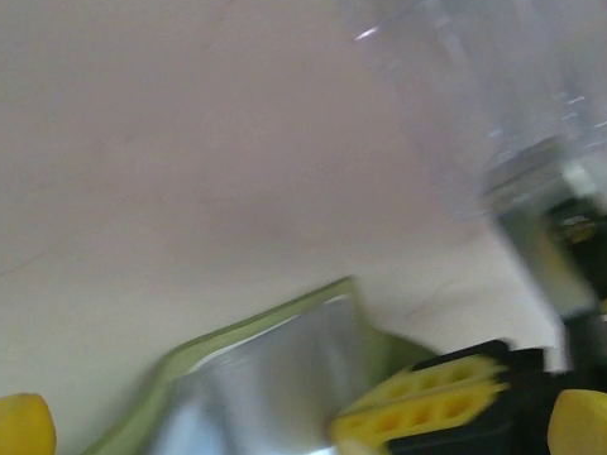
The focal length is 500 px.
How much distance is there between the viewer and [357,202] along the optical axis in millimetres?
203

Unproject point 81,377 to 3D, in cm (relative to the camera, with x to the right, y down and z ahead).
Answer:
(-6.1, 4.1, 13.4)

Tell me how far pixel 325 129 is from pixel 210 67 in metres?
0.052

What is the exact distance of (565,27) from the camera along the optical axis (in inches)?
8.84

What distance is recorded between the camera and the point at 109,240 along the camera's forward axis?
142 millimetres

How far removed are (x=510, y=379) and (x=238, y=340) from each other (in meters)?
0.085

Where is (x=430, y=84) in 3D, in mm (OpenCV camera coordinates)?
(60, -68, 239)

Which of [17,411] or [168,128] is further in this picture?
[168,128]

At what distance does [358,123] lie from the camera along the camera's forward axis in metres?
0.207

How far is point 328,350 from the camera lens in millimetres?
185

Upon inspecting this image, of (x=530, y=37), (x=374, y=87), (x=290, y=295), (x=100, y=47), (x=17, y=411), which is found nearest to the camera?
(x=17, y=411)

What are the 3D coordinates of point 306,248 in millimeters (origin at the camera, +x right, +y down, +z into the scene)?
(1, 8, 186)

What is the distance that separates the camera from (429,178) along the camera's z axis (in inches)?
9.20

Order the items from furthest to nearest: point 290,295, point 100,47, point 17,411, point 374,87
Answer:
1. point 374,87
2. point 290,295
3. point 100,47
4. point 17,411

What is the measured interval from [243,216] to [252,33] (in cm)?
6.6

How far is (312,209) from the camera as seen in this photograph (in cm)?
18.9

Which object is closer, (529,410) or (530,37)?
(529,410)

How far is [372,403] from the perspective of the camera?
0.175 metres

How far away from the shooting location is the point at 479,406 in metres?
0.142

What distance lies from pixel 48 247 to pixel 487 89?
9.06 inches

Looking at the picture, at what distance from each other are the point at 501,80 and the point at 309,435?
0.201 metres

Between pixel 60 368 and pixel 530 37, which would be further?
pixel 530 37

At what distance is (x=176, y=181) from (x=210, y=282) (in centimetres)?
3.4
